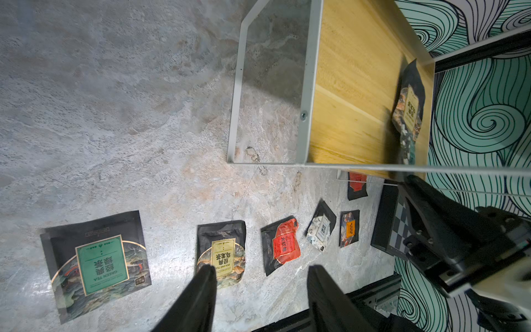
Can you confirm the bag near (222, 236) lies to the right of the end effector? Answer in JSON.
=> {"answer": false}
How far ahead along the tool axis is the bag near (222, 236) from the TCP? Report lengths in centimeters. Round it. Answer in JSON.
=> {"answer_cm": 14}
